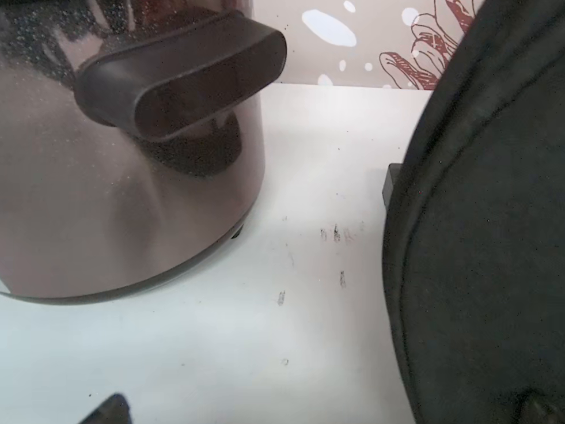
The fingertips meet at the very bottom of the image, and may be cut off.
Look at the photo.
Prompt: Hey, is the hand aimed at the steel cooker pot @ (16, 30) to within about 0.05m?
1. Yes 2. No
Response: 2. No

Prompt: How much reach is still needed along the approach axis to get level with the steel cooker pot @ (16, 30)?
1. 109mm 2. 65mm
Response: 2. 65mm

